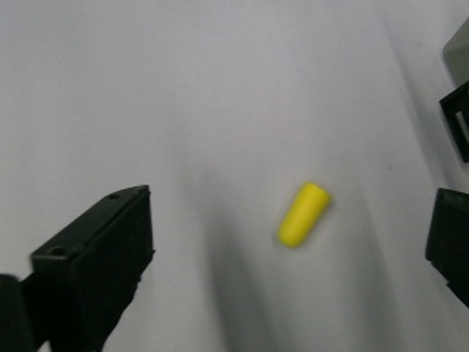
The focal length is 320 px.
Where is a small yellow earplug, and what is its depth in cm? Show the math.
Location: (312, 198)
Edges: (287, 246), (319, 186)
Span in the image = √((319 - 287)² + (246 - 186)²) = 68 px
Actual span ≈ 2.5 cm
Distance from the camera = focal length × actual span / span in the image = 320 × 2.5 / 68 = 11.8 cm
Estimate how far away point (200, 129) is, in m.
0.137
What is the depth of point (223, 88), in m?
0.140
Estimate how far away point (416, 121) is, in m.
0.132
